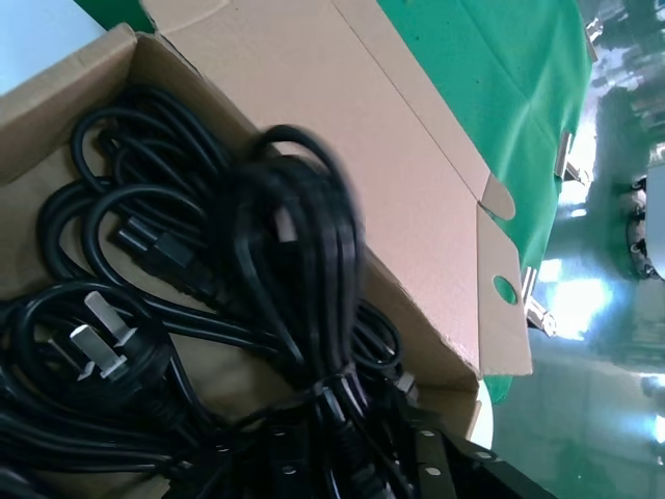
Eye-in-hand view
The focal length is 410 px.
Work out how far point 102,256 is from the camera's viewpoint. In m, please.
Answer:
0.171 meters.
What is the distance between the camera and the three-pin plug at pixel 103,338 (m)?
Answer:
I'd estimate 0.154 meters.
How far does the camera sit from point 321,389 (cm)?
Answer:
Estimated at 14.4 centimeters.
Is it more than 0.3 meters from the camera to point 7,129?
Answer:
No
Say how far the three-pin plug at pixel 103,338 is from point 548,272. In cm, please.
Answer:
Looks like 225.3 centimeters.
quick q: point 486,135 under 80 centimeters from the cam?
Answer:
Yes
